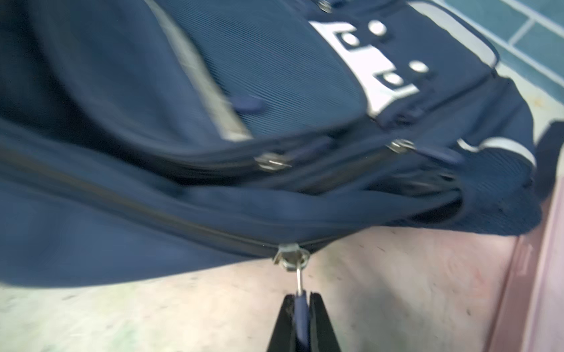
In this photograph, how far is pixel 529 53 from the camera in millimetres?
305

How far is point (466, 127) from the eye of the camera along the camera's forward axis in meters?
0.162

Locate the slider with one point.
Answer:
(291, 257)

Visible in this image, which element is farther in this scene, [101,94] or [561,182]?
[561,182]

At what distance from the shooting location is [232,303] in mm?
152

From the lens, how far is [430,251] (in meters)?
0.176

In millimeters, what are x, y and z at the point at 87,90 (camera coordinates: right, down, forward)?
(-80, -34, 102)

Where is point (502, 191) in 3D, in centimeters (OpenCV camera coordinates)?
(13.8, 0.9, 12.9)

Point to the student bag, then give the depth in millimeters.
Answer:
(244,71), 138 millimeters

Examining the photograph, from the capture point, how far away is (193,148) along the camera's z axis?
101 millimetres

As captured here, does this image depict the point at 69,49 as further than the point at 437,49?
No

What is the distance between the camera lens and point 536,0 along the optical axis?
0.907 feet

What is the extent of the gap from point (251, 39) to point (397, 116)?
118mm

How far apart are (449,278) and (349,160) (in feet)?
0.428

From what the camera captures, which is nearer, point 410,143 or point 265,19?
point 410,143

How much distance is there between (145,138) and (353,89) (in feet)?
0.414

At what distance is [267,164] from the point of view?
11.8cm

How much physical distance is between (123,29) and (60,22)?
0.94 inches

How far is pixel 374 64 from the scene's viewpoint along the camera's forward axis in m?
0.186
